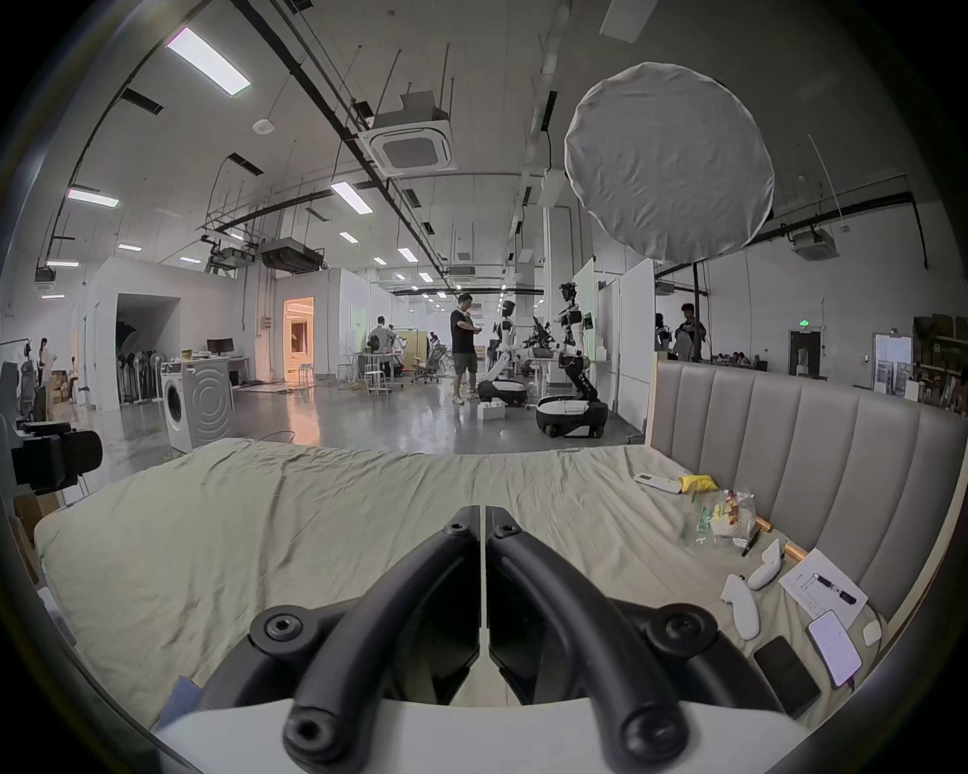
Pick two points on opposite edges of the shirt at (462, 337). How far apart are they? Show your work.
True size: about 63.5 cm
Opposite edges: (461, 311), (463, 353)
Size in pixels = sqrt((463 - 461)^2 + (353 - 311)^2) = 42 px
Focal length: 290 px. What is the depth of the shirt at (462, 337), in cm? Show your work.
Distance from the camera = focal length * true size / size in pixels = 290 * 63.5 / 42 = 438.5 cm
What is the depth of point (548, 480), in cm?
80.9
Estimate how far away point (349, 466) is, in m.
0.86
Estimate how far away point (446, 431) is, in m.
3.08
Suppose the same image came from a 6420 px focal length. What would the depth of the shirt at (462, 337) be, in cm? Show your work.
Distance from the camera = focal length * true size / size in pixels = 6420 * 63.5 / 42 = 9706.4 cm
